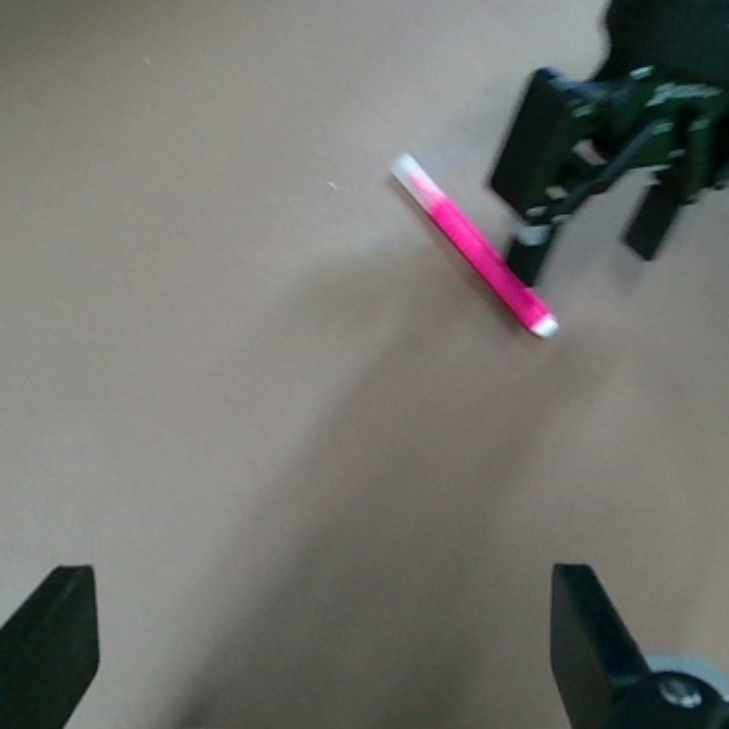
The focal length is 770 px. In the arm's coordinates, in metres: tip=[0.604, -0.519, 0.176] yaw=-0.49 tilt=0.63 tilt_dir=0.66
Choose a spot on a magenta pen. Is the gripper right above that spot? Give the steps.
Magenta pen: at (477, 253)
Where the gripper would land: (225, 636)
Offset right in the picture: about 0.129 m
Offset up in the picture: about 0.204 m
Picture right, in the arm's axes = (cos(yaw), sin(yaw)) = (cos(-0.49), sin(-0.49)) = (0.882, -0.471)
Picture up, in the arm's axes = (-sin(yaw), cos(yaw)) = (0.471, 0.882)
Move = offset right * picture right + offset up * picture up = 0.129 * (0.882, -0.471) + 0.204 * (0.471, 0.882) = (0.210, 0.119) m
Target = tip + move = (0.604, -0.519) + (0.210, 0.119) = (0.814, -0.400) m
Length of the move = sqrt(0.210^2 + 0.119^2) = 0.241 m
Lined up (within 0.02 m)? 0.241 >= 0.02, so no
